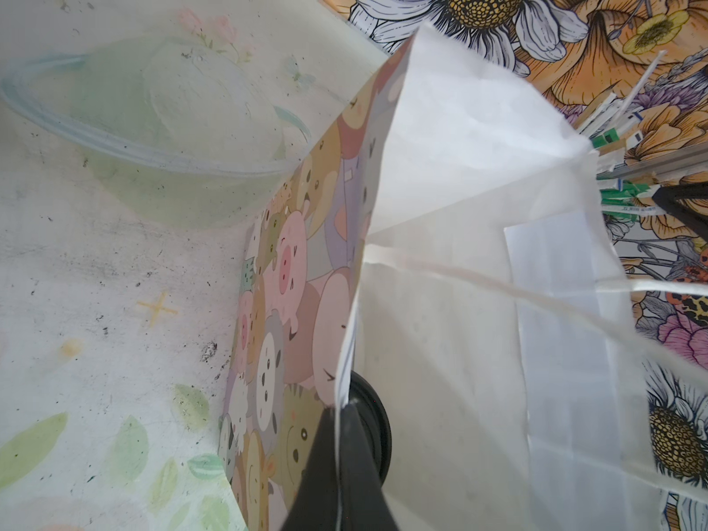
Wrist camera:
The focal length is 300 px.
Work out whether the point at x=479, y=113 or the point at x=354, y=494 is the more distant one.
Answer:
The point at x=479, y=113.
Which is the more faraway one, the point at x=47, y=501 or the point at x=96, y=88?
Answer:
The point at x=96, y=88.
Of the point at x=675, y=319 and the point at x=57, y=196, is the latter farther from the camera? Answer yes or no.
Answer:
No.
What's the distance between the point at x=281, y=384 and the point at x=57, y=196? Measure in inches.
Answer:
Approximately 9.7 inches.
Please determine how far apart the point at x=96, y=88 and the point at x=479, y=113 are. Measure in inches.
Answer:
Approximately 12.6 inches.
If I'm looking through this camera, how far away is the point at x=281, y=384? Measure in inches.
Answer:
Approximately 5.4 inches.
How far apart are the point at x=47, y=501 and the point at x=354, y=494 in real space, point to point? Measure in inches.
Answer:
Approximately 11.2 inches.
